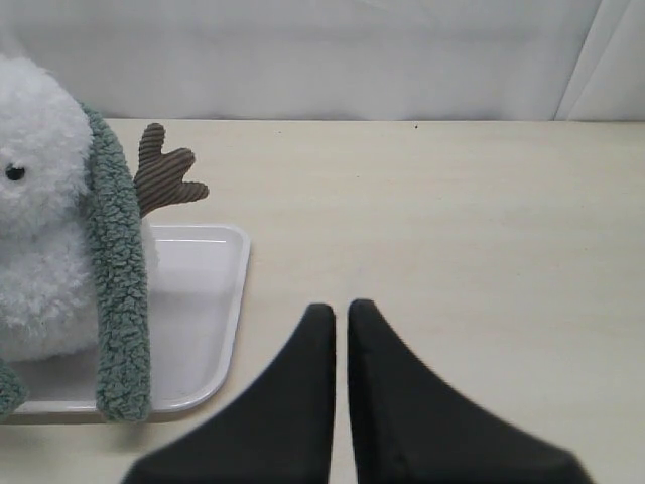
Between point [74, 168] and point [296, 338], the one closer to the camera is point [296, 338].
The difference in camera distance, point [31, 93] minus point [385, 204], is -249 mm.
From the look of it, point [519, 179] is 562 mm from the camera.
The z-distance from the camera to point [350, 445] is 292 mm.
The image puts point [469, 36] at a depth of 629 mm.
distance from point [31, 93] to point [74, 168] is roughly 43 mm
